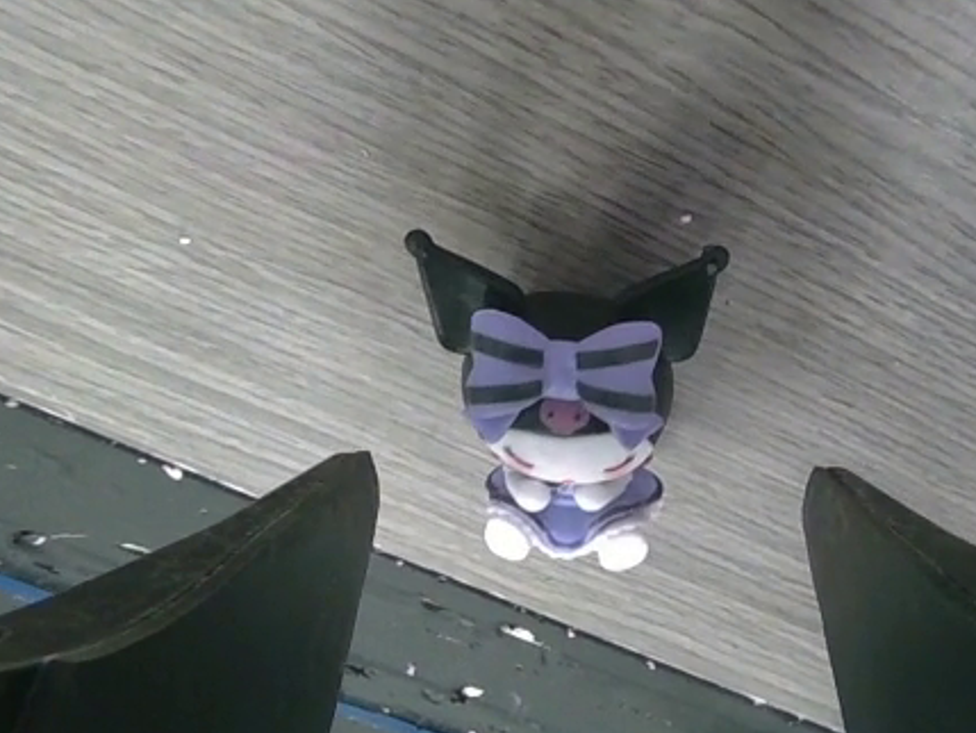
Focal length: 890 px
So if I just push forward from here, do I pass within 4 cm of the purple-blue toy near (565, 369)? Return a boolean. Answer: True
